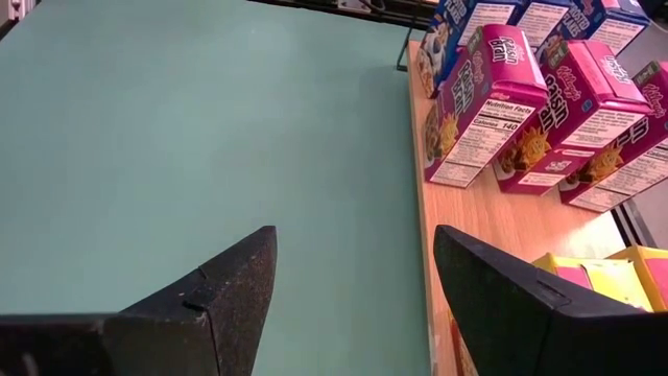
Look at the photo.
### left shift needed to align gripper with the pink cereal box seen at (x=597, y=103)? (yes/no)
no

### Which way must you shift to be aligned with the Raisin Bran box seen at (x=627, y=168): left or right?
right

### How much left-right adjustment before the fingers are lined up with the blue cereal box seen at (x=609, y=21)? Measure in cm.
24.5 cm to the right

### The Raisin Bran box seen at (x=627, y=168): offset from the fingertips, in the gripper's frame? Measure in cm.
23.2 cm to the right / 2.9 cm down / 16.8 cm forward

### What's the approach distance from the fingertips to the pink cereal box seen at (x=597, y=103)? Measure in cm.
~14.3 cm

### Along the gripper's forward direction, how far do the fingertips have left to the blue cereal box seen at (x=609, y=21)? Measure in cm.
~24.9 cm

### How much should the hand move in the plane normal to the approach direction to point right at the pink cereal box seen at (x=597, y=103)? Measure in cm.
17.3 cm to the right / 2.6 cm up

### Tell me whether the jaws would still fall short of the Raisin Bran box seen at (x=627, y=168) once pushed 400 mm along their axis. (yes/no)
no

